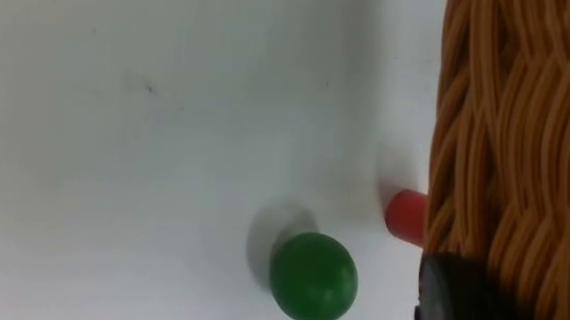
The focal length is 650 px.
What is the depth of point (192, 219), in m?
0.31
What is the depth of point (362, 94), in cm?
35.0
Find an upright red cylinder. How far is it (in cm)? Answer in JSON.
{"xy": [404, 212], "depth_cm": 35.3}
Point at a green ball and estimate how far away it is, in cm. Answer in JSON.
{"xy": [312, 279], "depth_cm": 30.6}
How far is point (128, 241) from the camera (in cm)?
29.8
